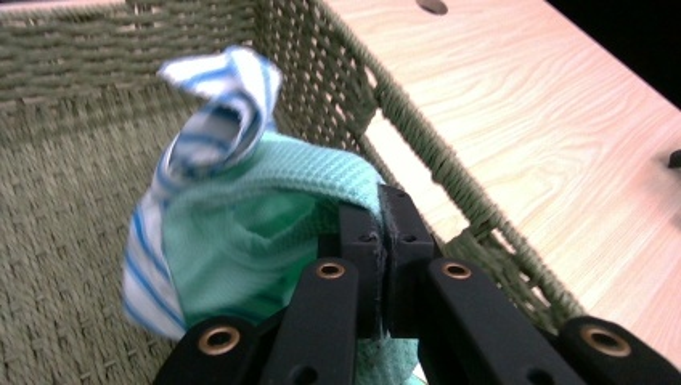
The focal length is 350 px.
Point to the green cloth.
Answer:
[265,241]

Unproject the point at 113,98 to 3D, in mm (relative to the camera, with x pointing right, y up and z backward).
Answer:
(-175, 72, -265)

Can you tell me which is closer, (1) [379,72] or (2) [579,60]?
(1) [379,72]

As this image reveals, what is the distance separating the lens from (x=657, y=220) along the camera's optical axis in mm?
364

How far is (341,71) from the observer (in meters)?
0.204

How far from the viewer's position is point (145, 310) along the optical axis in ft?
0.444

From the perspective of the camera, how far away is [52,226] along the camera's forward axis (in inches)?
8.22

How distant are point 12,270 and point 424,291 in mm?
234

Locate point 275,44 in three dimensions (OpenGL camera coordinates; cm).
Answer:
(-5.0, 11.4, -26.6)

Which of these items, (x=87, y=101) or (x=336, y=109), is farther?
(x=87, y=101)

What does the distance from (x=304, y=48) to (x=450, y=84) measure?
220mm

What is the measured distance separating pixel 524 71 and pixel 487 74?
67 millimetres

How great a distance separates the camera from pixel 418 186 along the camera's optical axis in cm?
30.1

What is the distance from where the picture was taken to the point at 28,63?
22.4 centimetres

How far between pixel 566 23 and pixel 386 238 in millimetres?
652

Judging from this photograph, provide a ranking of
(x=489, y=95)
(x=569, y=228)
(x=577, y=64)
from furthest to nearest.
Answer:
(x=577, y=64) > (x=489, y=95) > (x=569, y=228)

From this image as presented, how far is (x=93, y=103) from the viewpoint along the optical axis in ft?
0.850

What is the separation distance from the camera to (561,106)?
0.429 m
